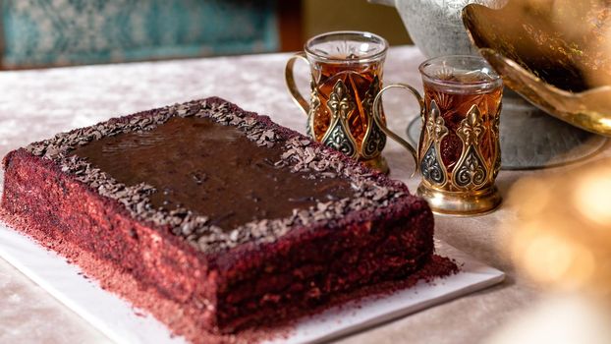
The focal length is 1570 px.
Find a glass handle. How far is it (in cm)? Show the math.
Location: (388, 131)
Edges: (389, 85), (413, 176)
Apparent span = √((413 - 389)² + (176 - 85)²) = 94 px
Real span ≈ 6.3 cm
Distance = focal length · real span / apparent span = 1570 · 6.3 / 94 = 105.2 cm
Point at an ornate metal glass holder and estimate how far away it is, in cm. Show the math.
Location: (456, 135)
Edges: (452, 56), (462, 213)
Apparent span = √((462 - 452)² + (213 - 56)²) = 157 px
Real span ≈ 10.3 cm
Distance = focal length · real span / apparent span = 1570 · 10.3 / 157 = 103.0 cm
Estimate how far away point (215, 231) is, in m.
0.901
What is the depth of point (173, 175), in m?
0.975
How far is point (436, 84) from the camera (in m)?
1.010
